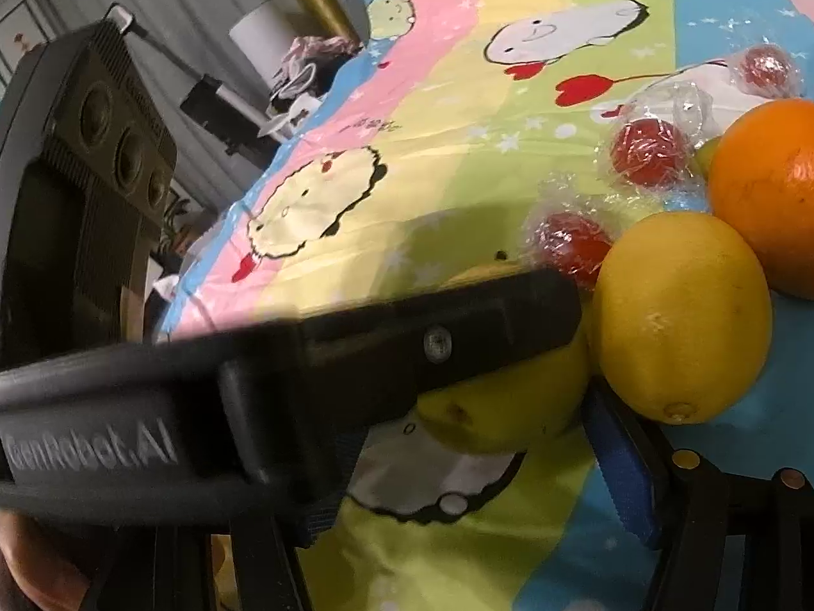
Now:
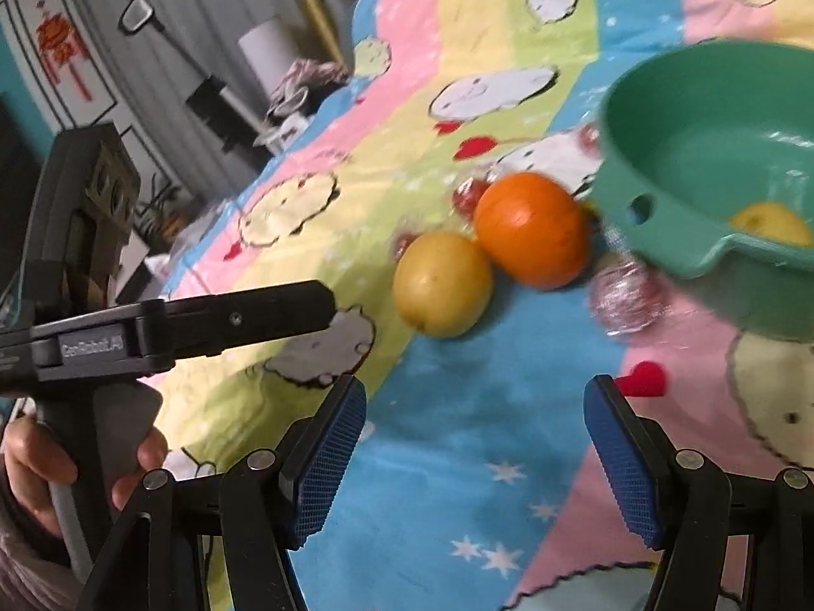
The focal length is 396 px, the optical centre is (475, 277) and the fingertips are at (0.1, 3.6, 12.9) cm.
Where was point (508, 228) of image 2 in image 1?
[787, 186]
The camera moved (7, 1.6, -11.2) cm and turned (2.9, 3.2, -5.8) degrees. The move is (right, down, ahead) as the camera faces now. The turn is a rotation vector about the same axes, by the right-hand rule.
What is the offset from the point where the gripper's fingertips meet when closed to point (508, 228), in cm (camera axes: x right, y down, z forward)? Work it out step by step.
Same point in image 1: (787, 186)
Lens distortion: too large to triangulate
Depth ≈ 18.8 cm
Right of the camera = (x − centre x) × depth / focal length = (508 − 475) × 18.8 / 396 = 1.6 cm
Down from the camera = (y − centre y) × depth / focal length = (228 − 277) × 18.8 / 396 = -2.3 cm
From the fingertips = (right, down, depth) − fingertips = (1.6, -2.3, 18.8) − (0.1, 3.6, 12.9) = (1.5, -5.9, 5.9) cm
If I closed now, would that point be between the fingertips? no
